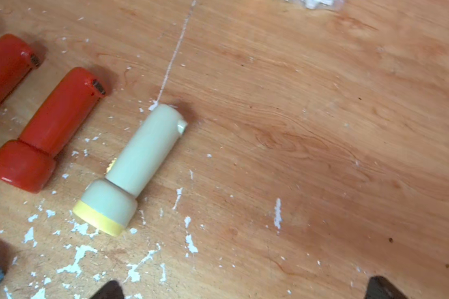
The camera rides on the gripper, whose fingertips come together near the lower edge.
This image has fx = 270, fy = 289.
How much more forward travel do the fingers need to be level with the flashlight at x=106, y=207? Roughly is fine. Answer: about 12 cm
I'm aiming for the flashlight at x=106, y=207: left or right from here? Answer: left
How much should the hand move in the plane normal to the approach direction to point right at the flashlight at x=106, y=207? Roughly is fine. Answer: 12 cm left and 7 cm down
